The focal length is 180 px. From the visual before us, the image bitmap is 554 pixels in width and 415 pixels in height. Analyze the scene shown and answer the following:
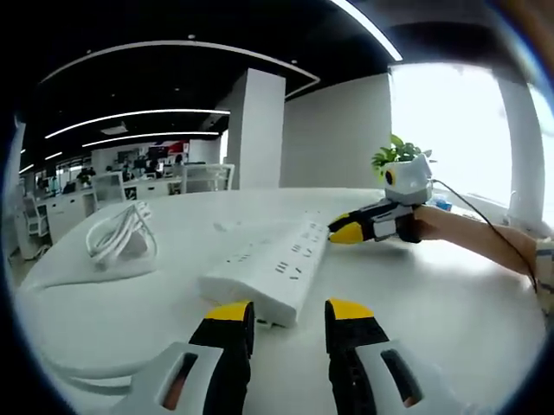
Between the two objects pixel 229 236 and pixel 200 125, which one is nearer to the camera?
pixel 229 236

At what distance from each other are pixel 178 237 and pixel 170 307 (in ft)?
0.578

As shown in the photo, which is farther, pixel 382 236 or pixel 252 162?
pixel 252 162

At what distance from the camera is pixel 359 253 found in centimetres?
26.2

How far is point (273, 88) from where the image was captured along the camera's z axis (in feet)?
8.162

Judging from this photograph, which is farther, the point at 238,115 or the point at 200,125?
the point at 200,125

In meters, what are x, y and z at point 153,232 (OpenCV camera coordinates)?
(-0.247, 0.024, 0.280)

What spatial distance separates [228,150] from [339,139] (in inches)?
69.52

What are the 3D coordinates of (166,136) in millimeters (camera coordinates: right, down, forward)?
(-3304, -2297, 3949)

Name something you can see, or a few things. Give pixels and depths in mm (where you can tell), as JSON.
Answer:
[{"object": "bright window", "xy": [450, 130]}, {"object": "potted green plant", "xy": [396, 156], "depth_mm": 787}, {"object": "white square column", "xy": [258, 130], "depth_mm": 2545}]

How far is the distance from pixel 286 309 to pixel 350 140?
109.90 inches

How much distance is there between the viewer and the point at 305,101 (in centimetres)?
293.2

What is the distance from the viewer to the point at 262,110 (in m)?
2.498

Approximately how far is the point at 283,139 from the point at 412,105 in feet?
8.293

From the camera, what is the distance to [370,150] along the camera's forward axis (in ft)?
7.340

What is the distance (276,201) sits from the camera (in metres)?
0.639

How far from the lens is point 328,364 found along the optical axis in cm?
9.0

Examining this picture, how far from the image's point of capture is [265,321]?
0.127 meters
